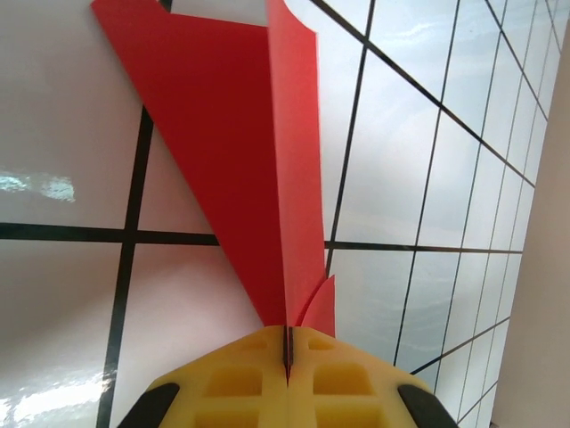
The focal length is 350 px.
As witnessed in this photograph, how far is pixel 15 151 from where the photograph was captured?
81 mm

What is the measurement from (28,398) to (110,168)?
0.206ft

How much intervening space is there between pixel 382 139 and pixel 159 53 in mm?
132

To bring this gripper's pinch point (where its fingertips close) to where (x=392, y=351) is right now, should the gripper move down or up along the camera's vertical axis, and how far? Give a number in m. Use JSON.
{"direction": "down", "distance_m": 0.061}

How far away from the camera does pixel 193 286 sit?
0.121m

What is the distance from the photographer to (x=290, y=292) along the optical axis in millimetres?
143

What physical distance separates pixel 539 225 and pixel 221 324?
602mm

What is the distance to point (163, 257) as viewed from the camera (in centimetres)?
11.1

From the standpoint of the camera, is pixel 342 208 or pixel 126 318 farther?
pixel 342 208

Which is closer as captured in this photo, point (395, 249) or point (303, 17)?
point (303, 17)

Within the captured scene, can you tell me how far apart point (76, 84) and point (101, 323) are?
6.5 cm

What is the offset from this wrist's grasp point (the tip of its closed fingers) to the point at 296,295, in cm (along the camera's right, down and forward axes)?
(0.4, -0.1, 5.3)

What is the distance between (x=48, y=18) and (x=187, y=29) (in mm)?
34

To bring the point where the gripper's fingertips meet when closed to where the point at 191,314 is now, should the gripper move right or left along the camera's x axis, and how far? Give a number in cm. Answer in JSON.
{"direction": "left", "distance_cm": 3.3}

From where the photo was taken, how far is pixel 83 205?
0.092m

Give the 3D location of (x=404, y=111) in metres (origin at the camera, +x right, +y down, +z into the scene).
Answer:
(0.072, -0.062, 0.208)

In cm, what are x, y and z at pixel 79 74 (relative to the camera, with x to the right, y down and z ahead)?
(-5.1, -3.5, 8.7)

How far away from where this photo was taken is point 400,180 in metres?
0.216

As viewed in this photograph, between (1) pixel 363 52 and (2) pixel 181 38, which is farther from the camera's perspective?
(1) pixel 363 52

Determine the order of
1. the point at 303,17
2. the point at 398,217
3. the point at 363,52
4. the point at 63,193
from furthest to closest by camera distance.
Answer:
the point at 398,217
the point at 363,52
the point at 303,17
the point at 63,193

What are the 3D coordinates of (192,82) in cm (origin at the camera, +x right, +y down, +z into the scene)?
(-2.7, -3.9, 10.3)

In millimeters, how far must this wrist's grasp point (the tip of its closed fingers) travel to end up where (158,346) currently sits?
47

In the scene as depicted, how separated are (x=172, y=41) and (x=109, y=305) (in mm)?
77

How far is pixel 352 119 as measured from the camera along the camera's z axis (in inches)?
6.75

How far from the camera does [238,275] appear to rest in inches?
5.22

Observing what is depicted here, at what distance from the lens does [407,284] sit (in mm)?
246

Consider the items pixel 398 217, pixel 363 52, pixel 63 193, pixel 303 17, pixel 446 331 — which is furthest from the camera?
pixel 446 331
